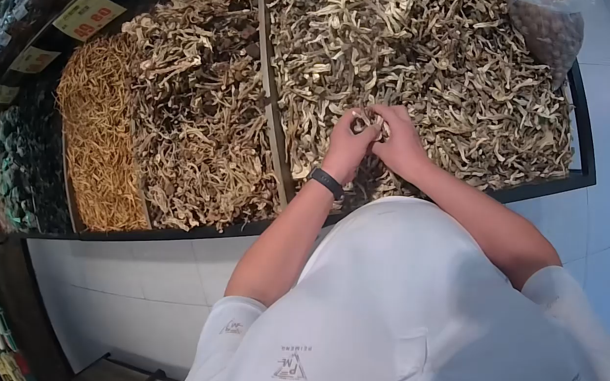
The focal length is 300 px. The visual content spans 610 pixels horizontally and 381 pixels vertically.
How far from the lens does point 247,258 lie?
42.3 centimetres

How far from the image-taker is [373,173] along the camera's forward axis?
0.624 metres

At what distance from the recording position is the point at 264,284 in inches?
16.21

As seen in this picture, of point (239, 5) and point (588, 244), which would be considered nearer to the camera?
point (239, 5)

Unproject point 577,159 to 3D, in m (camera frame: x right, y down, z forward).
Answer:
(0.672, -0.070, 0.516)

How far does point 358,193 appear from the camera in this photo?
66.0 centimetres

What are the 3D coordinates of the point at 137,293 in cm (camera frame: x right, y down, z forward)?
(-147.2, 88.5, 218.0)

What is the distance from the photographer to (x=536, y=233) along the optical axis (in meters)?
0.318

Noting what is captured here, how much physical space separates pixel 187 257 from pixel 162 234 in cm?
119.5

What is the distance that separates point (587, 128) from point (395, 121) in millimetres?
527

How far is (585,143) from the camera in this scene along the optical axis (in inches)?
19.09

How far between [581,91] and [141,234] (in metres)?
1.274

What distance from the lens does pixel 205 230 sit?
0.710m

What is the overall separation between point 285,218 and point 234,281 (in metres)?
0.124

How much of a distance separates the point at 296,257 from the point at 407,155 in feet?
0.781

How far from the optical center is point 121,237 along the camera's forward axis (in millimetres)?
842

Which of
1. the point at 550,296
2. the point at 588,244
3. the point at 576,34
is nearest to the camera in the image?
the point at 550,296

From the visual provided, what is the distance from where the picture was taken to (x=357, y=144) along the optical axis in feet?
1.616

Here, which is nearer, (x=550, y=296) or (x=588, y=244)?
(x=550, y=296)

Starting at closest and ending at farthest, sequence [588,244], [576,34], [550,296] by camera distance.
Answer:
1. [550,296]
2. [576,34]
3. [588,244]

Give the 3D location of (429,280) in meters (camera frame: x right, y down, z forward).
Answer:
(0.124, 0.094, 0.279)

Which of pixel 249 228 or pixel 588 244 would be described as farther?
pixel 588 244

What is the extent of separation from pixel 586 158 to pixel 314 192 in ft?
2.206
